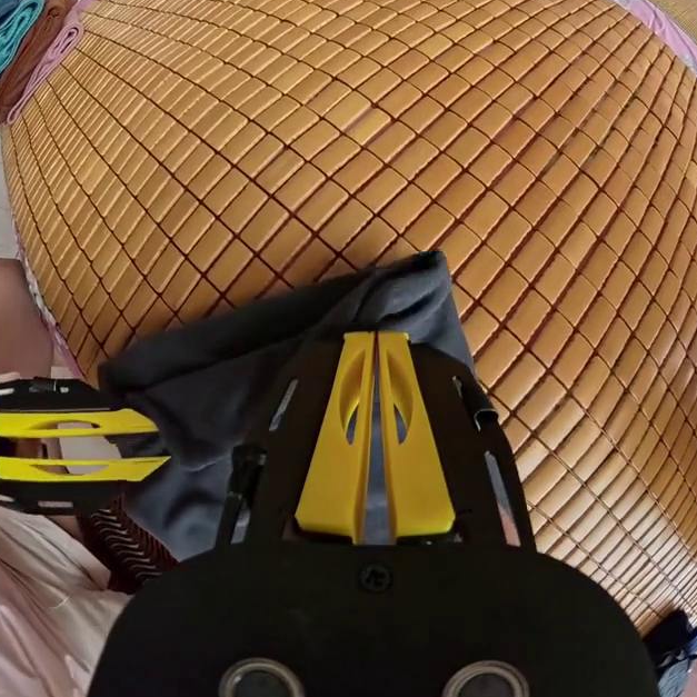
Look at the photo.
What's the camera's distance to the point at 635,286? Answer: 18.2 centimetres
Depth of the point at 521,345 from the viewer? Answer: 19.5 centimetres
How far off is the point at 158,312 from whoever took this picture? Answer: 22.7 centimetres
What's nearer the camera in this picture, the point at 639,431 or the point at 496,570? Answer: the point at 496,570
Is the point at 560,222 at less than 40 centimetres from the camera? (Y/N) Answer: Y
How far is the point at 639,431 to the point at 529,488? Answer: 11.2 centimetres
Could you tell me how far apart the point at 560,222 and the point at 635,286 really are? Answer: 8.5 centimetres
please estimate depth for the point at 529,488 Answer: 19.6 centimetres
